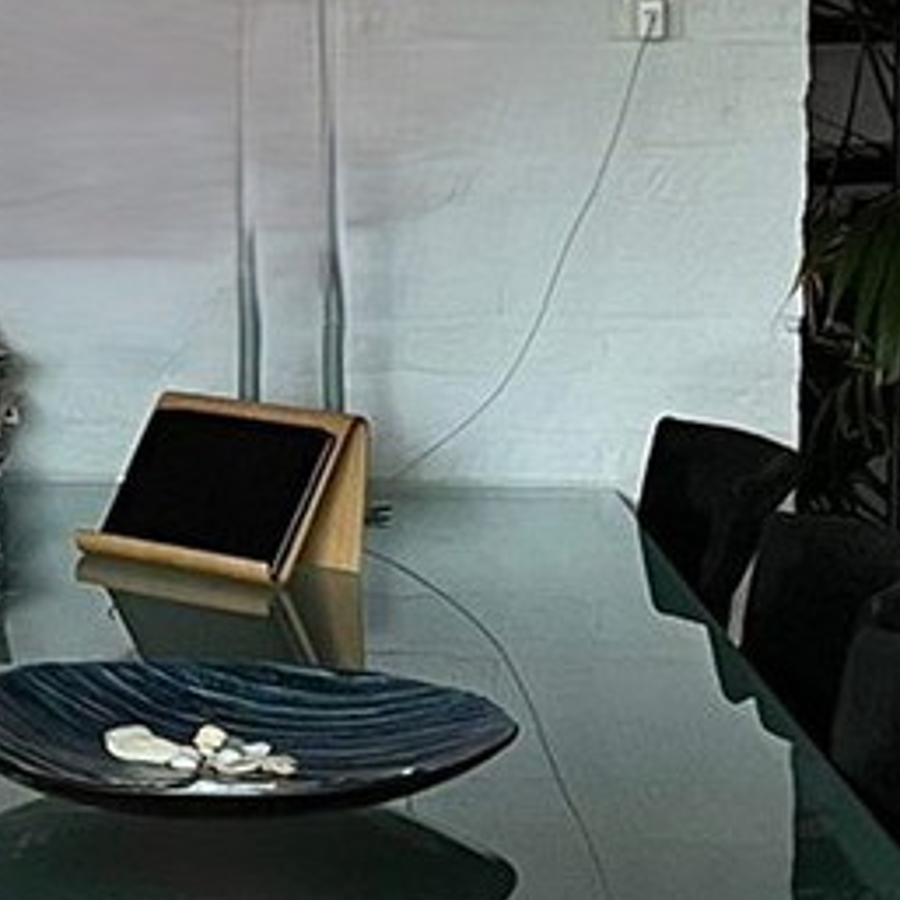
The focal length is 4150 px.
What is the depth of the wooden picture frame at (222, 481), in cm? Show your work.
Edge pixels: (78, 541), (363, 540)
Real size ≈ 28.5 cm
Size in pixels = √((363 - 78)² + (541 - 540)²) = 285 px
Depth = focal length · real size / size in pixels = 4150 · 28.5 / 285 = 415.0 cm
